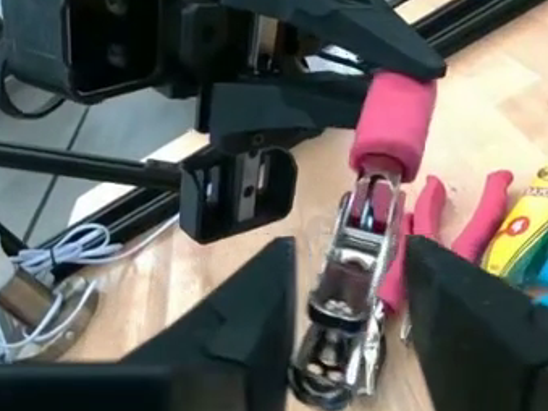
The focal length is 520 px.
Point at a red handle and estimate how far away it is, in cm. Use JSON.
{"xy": [393, 115], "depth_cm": 14.3}
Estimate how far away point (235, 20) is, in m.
0.196
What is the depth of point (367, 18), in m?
0.170
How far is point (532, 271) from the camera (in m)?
0.303
